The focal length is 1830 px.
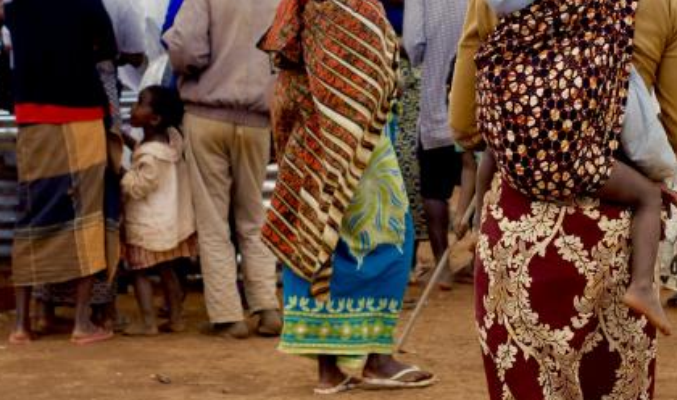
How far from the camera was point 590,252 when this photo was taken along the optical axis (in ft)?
14.0

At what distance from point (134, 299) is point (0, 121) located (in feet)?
4.03

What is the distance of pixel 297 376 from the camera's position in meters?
8.18

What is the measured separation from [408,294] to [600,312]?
5862 millimetres

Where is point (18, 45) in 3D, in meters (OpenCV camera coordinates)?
(-1.47, -0.71, 8.63)

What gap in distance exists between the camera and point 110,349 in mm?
8927

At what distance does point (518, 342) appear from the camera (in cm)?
435

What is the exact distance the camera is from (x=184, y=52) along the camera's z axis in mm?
8703

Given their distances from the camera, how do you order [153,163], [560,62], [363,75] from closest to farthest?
[560,62]
[363,75]
[153,163]

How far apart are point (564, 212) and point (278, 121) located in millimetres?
3433

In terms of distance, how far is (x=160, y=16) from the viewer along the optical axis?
970cm

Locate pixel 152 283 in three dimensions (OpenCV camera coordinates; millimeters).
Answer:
(-1065, 477, 10671)

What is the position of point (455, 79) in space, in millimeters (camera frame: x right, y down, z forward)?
(283, -291, 4439)

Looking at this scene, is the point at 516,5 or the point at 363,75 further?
the point at 363,75

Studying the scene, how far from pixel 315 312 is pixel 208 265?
1581mm

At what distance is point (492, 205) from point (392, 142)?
3.39 meters

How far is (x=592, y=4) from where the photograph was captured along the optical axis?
4.20 meters

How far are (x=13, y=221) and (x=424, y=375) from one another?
9.73 ft

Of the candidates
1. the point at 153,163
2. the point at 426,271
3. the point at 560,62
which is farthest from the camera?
the point at 426,271

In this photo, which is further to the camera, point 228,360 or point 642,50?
point 228,360

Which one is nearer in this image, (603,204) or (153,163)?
(603,204)

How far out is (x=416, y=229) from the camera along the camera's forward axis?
10.7 meters

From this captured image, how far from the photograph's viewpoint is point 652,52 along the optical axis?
430cm
